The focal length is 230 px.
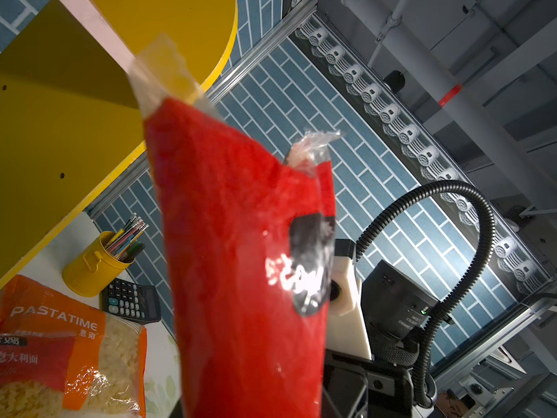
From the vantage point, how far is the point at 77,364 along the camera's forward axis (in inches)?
12.56

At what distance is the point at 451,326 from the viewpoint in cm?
70.9

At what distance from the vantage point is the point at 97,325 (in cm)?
39.2

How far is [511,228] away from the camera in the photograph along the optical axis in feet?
2.418

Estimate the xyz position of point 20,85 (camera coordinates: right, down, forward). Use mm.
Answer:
(-295, -133, 246)

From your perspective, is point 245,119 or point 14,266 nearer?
point 14,266

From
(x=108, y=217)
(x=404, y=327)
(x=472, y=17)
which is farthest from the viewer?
(x=472, y=17)

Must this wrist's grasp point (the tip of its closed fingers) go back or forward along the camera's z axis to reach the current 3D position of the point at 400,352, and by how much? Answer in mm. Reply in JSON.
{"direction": "forward", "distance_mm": 111}

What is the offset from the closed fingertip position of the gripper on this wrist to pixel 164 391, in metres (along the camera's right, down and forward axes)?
(-0.023, -0.006, -0.024)

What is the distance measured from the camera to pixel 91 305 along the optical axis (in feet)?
1.515

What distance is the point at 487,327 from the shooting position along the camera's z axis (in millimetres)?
709

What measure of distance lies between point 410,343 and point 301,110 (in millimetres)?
692

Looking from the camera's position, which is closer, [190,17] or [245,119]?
[190,17]

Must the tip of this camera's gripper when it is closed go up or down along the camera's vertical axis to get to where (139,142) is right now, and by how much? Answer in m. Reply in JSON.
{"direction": "up", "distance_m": 0.123}

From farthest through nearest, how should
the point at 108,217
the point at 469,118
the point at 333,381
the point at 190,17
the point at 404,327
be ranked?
the point at 469,118 → the point at 108,217 → the point at 190,17 → the point at 404,327 → the point at 333,381

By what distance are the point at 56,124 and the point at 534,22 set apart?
3.125 m

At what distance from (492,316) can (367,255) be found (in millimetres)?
370

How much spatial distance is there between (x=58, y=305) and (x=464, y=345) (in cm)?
99.4

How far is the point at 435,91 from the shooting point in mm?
2110

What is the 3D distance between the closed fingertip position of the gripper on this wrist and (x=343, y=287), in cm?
6.7

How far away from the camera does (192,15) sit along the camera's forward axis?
0.827 ft

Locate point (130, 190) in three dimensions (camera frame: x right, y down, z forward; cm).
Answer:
(-49.7, -5.8, 73.6)

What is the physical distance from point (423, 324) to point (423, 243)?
23.31 inches

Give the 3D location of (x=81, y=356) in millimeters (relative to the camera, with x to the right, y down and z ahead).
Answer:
(-323, 225, 333)

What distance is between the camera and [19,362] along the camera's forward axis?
9.35 inches

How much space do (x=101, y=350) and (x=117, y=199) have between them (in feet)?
1.628

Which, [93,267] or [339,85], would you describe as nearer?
[93,267]
